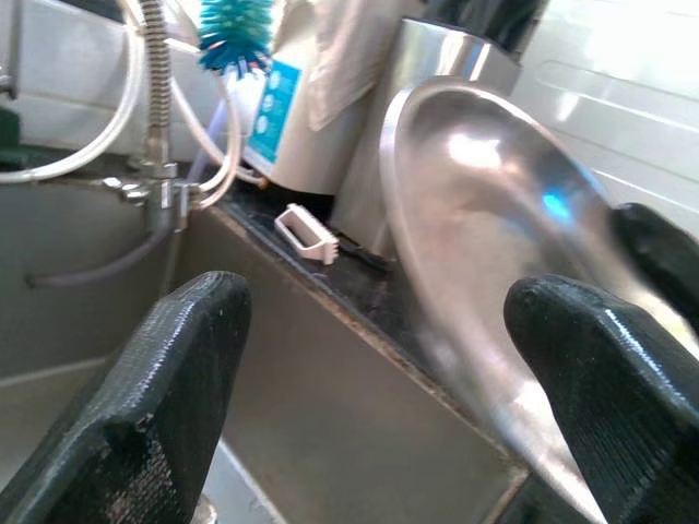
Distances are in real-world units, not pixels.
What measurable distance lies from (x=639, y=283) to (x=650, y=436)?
0.569 feet

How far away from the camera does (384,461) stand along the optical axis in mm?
324

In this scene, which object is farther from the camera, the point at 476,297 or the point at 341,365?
the point at 341,365

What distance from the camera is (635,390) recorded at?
0.06 m

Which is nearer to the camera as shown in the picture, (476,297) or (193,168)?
(476,297)

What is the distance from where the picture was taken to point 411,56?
40.3cm

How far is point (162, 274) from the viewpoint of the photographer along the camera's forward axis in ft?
1.59

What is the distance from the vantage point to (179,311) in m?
0.07

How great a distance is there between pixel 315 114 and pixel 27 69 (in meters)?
0.24

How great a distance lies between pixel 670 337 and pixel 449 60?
14.68 inches

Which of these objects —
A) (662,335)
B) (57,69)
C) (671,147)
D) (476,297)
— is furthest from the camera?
(671,147)

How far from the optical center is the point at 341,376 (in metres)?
0.34

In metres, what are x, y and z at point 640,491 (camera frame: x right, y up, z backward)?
(0.042, -0.034, -0.063)

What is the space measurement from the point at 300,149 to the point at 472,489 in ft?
1.12

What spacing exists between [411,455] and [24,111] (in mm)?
427

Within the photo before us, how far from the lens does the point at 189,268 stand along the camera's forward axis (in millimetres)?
461

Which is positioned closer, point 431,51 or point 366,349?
point 366,349

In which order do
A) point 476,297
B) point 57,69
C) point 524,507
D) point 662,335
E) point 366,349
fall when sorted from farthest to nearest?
point 57,69 > point 366,349 > point 524,507 > point 476,297 > point 662,335

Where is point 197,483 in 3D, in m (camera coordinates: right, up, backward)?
(-0.026, -0.037, -0.071)

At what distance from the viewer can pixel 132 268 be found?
17.91 inches

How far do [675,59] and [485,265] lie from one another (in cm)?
51.8

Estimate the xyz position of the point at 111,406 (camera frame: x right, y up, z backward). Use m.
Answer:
(-0.031, -0.019, -0.055)

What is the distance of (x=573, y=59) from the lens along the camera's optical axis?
578 mm
